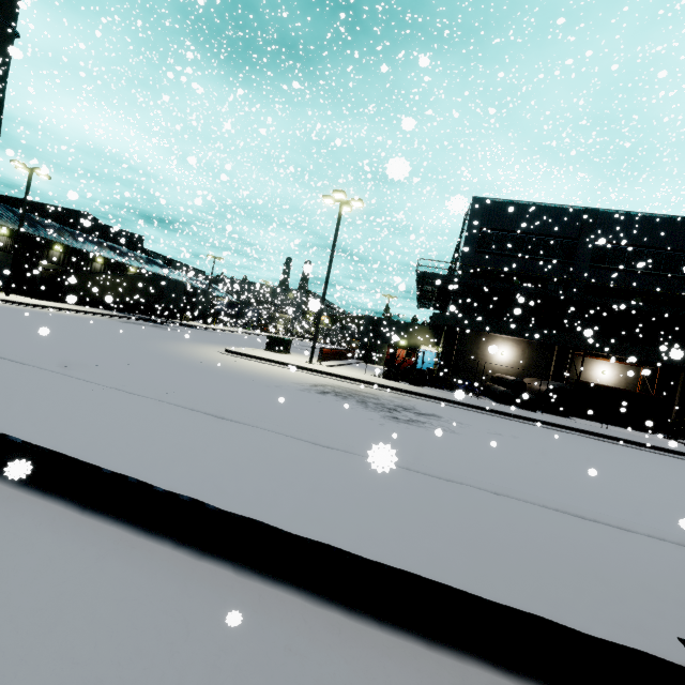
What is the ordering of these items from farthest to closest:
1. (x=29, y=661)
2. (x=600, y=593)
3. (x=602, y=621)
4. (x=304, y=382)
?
(x=304, y=382) → (x=600, y=593) → (x=602, y=621) → (x=29, y=661)

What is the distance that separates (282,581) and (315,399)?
25.6 ft

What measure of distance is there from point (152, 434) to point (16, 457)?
1.32 metres

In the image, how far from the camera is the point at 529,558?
11.0 feet

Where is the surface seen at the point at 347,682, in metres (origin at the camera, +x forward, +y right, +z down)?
(2.26, 0.03, 2.24)

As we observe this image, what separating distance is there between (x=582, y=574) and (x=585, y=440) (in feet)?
42.6

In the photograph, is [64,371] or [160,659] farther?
[64,371]

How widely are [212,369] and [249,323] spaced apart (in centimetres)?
6866

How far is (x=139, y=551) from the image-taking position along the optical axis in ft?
10.0

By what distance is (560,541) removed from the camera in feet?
12.7

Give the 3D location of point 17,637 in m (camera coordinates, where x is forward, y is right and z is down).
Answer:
(2.12, -2.01, 1.83)

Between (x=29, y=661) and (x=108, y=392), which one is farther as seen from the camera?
(x=108, y=392)

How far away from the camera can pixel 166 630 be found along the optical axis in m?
2.37

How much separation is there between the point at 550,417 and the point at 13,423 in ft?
63.9

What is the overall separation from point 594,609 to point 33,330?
59.3 feet

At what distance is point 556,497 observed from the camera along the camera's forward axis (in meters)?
6.18

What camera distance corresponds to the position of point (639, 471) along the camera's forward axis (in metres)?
9.88

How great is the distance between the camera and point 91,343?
13219 mm

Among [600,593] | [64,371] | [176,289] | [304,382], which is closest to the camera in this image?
[600,593]

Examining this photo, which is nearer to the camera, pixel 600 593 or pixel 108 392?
pixel 600 593

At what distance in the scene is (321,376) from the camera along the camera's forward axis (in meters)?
17.2

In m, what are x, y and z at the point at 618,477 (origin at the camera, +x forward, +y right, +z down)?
(8.58, 6.90, 3.39)

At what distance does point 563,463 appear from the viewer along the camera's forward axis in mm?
8883
